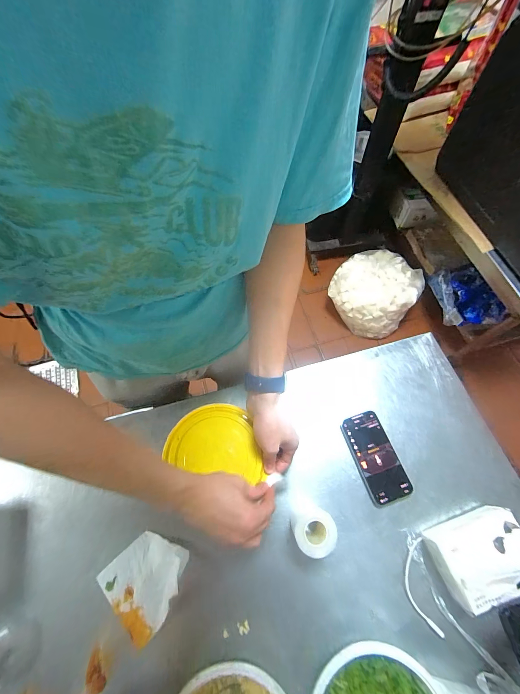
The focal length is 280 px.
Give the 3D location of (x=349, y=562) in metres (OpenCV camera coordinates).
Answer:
(0.139, 0.334, 0.441)

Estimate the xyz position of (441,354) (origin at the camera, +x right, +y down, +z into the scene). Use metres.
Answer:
(0.372, 0.016, 0.581)

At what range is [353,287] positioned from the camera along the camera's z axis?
1.352m

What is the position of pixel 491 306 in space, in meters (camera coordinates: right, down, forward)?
(1.001, -0.175, 1.227)

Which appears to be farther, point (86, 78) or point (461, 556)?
point (461, 556)

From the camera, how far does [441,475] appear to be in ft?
1.596

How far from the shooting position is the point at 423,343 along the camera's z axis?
595mm

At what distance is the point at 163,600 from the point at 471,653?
16.94 inches

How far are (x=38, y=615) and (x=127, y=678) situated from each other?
0.552 ft

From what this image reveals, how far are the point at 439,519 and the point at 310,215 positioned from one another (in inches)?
19.84

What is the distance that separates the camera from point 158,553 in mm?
439

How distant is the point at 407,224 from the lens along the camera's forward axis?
1572mm

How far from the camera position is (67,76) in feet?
0.466

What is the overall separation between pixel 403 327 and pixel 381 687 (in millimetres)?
1373

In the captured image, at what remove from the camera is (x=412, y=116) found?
54.63 inches

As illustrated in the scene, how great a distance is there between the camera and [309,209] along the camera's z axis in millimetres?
331

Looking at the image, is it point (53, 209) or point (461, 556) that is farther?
point (461, 556)

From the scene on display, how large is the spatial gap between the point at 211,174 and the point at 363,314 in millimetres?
1259

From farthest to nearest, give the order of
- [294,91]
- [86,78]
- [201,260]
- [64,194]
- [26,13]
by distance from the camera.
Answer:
[201,260], [294,91], [64,194], [86,78], [26,13]

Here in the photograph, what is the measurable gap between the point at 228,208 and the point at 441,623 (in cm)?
60.4

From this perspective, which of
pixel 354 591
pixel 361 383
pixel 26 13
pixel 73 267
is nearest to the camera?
pixel 26 13

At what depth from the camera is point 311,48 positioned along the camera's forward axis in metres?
0.188

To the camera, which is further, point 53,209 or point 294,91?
point 294,91
